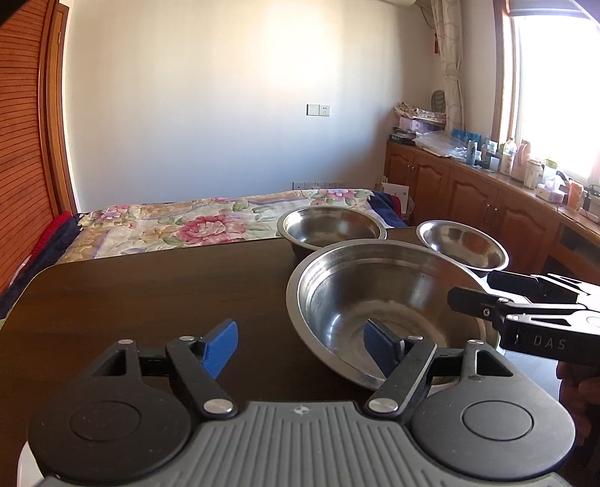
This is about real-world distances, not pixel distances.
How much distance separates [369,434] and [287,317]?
0.206 metres

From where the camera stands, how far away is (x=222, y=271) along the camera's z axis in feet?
1.019

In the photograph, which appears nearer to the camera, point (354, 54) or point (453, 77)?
point (453, 77)

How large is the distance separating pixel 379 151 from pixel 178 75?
1599mm

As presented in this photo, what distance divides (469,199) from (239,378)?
1.502m

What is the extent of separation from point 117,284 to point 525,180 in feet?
5.346

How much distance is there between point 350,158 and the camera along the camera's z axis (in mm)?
2018

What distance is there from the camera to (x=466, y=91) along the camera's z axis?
146.2 cm

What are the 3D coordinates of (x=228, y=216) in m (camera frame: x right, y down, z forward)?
(-0.305, -0.180, 1.102)

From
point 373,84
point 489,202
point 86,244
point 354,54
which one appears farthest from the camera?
point 373,84

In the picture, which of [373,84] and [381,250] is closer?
[381,250]

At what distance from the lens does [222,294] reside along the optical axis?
278mm

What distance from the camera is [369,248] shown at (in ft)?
0.786

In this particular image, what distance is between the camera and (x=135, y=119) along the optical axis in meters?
1.483

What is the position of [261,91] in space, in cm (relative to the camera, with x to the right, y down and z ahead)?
(-28.3, -114.9, 163.0)

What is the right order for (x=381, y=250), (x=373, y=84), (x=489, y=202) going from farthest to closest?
(x=373, y=84)
(x=489, y=202)
(x=381, y=250)

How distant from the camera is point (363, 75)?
5.588ft

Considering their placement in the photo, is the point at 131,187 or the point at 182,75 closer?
the point at 182,75

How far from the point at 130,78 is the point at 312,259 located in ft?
6.655

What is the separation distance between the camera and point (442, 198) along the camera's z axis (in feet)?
4.943

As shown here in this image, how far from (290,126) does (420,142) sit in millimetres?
898

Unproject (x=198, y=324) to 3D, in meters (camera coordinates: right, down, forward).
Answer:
(-0.096, 0.058, 0.240)

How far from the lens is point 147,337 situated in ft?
0.717
